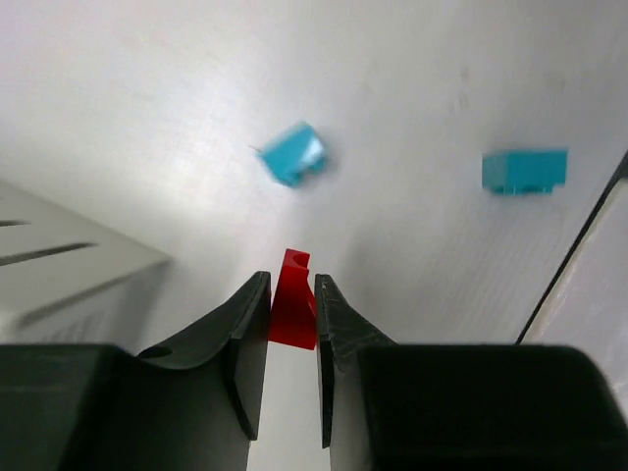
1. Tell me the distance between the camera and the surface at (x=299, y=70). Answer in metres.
0.231
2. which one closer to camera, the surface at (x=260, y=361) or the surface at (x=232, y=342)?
surface at (x=232, y=342)
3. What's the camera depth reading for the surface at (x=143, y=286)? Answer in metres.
0.239
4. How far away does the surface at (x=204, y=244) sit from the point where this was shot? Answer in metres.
0.248
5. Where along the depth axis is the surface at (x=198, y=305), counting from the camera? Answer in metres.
0.253
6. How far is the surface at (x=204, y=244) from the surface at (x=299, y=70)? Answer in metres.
0.123
